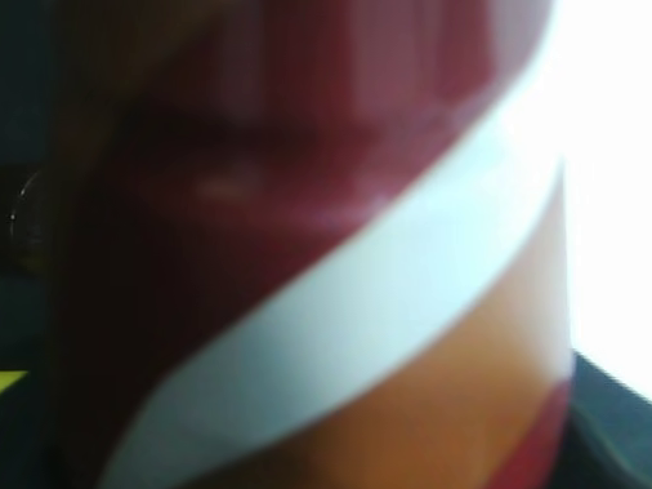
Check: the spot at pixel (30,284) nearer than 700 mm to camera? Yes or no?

yes

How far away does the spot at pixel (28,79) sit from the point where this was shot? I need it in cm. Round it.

roughly 40 cm

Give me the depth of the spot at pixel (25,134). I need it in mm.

roughly 397 mm

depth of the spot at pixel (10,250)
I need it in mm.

roughly 367 mm

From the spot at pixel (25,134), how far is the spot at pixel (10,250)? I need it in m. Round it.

roughly 0.08 m

